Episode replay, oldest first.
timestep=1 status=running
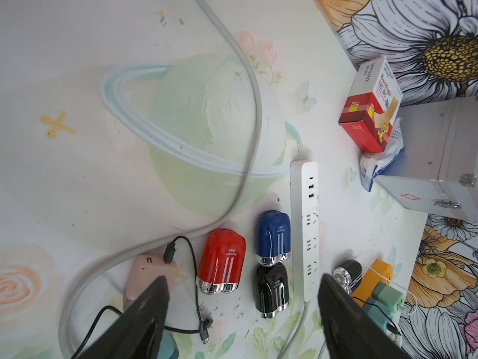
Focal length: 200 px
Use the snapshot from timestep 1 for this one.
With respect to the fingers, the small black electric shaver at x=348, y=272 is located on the right.
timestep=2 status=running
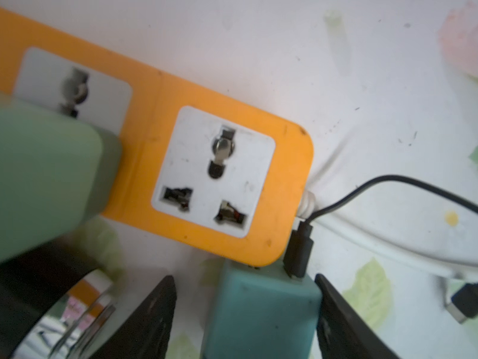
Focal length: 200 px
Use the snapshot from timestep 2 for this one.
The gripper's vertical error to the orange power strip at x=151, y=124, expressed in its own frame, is 2.8 in up.
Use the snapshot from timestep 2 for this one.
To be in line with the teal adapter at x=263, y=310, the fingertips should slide 0.2 in to the right.
